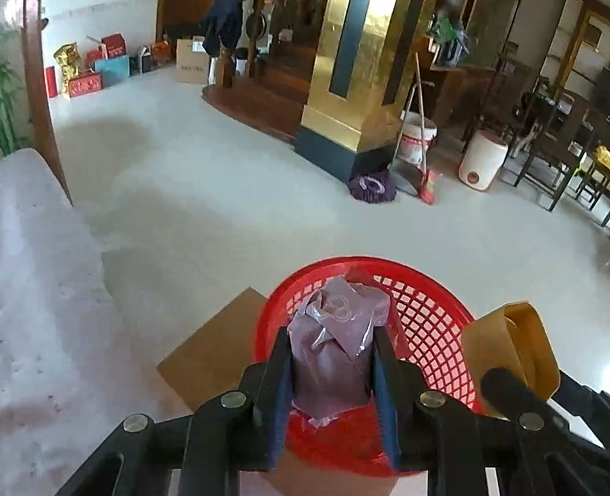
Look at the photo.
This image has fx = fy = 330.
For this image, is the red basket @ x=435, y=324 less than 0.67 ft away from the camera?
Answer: No
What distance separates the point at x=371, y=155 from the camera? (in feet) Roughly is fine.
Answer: 6 ft
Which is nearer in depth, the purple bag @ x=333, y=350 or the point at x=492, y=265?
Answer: The purple bag @ x=333, y=350
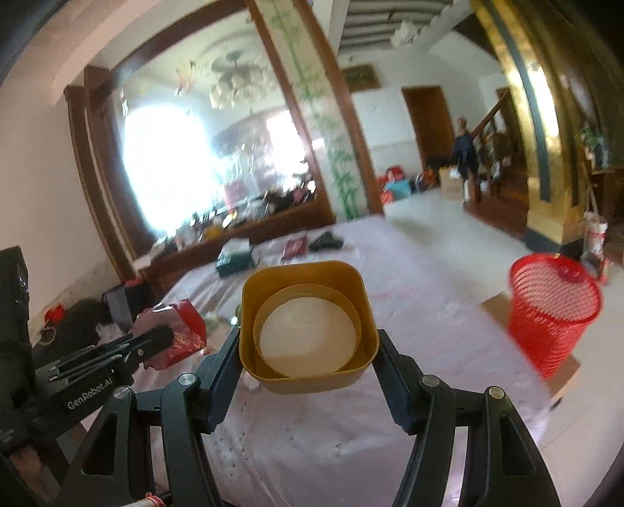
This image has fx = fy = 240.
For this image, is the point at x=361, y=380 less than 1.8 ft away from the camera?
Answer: Yes
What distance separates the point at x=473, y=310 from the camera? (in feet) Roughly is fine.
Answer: 1 ft
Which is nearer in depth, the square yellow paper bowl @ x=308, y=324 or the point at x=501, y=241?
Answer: The square yellow paper bowl @ x=308, y=324
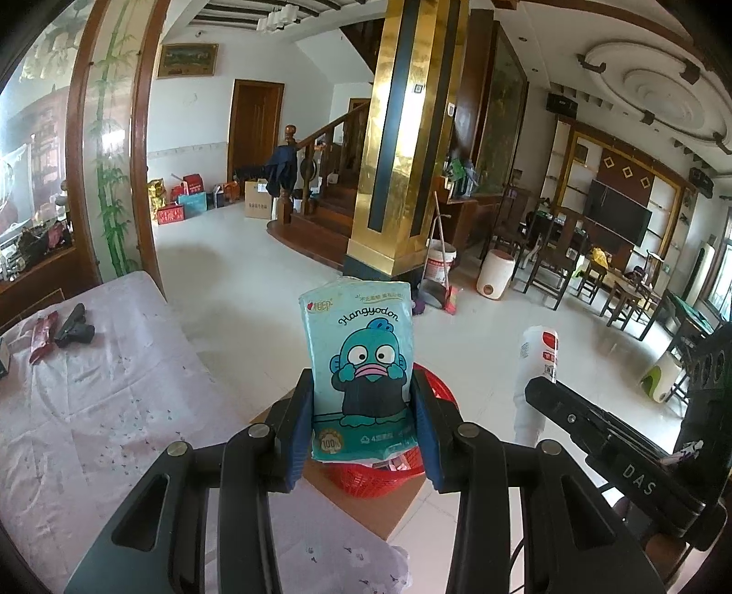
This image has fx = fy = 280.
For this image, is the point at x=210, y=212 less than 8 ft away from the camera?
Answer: No
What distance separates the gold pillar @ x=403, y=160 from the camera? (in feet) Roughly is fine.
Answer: 5 ft
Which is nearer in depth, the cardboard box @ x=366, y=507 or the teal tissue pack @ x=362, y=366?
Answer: The teal tissue pack
